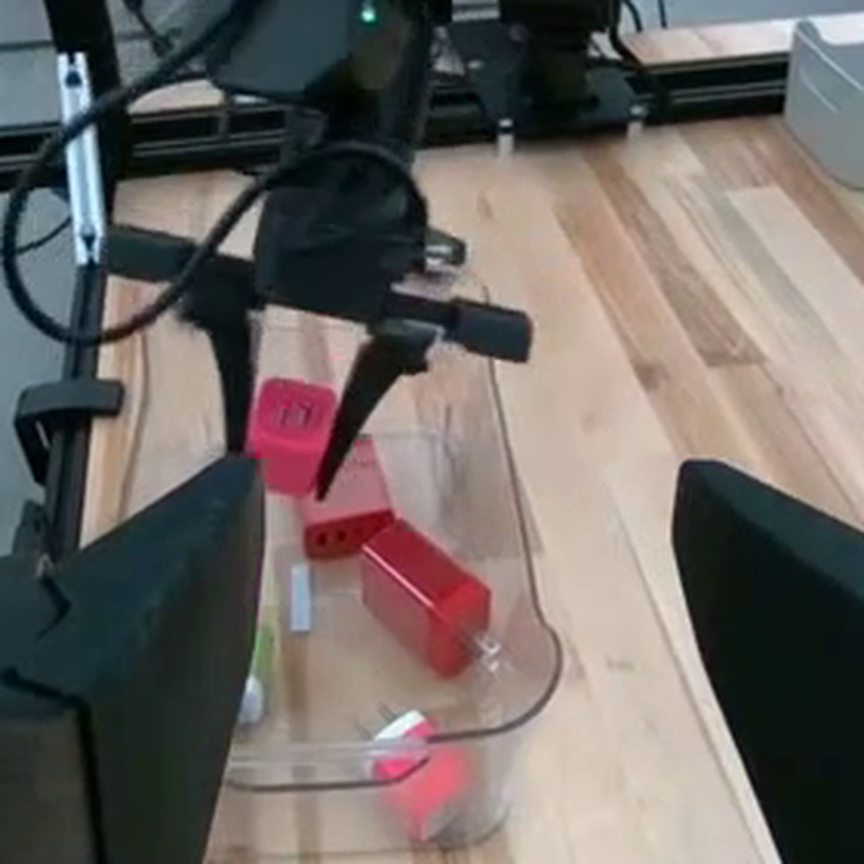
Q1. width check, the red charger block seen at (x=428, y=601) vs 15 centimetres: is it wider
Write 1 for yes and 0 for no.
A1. 0

